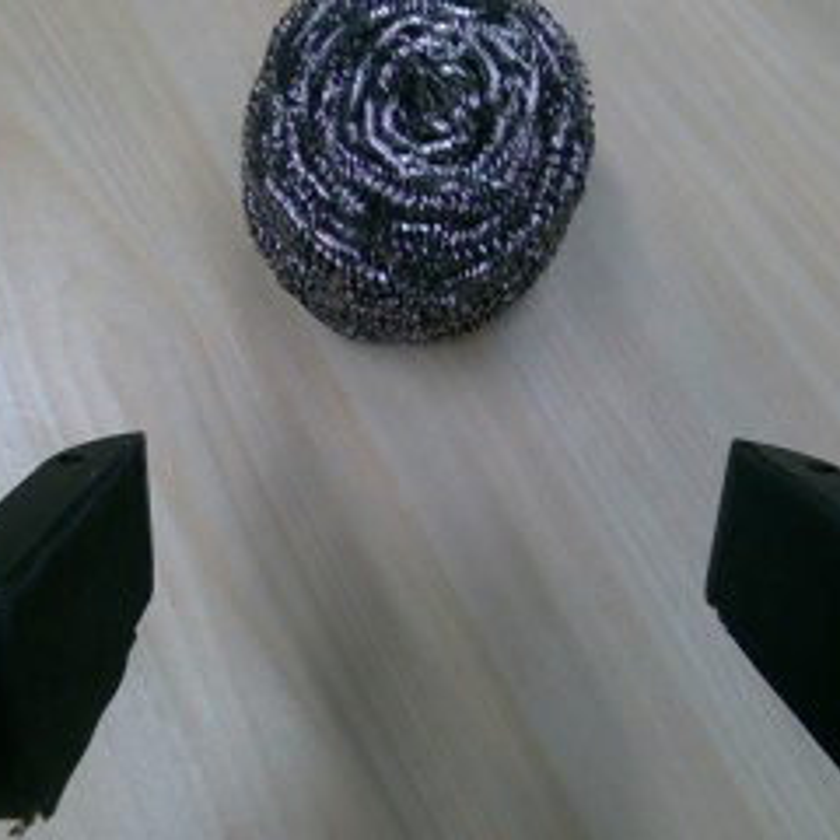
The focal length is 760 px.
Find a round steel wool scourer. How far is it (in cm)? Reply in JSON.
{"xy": [418, 159], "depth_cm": 11.6}
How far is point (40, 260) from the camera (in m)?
0.154
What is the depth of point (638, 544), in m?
0.142
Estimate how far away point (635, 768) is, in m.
0.135
